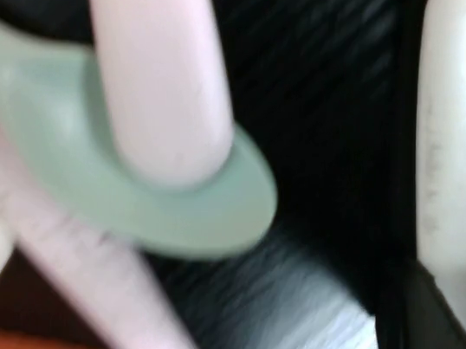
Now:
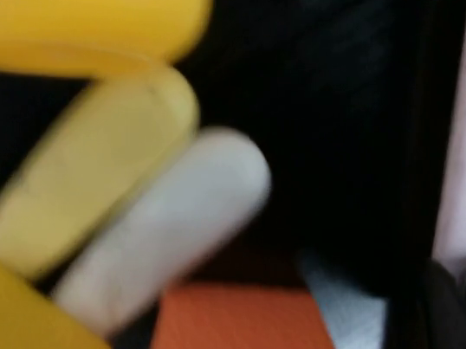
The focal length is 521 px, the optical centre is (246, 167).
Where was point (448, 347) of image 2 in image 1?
on the gripper
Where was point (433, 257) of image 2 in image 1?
on the gripper
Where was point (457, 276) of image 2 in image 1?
on the gripper
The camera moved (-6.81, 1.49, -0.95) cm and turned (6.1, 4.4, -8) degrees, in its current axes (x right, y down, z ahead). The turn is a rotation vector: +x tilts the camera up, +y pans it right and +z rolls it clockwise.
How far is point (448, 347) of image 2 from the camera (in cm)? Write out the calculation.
Same point in image 1: it moves with the camera, so can't triangulate
Depth by eye: about 7.9 cm
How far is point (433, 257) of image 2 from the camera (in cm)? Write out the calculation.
Same point in image 1: it moves with the camera, so can't triangulate
Depth by eye: about 11.8 cm
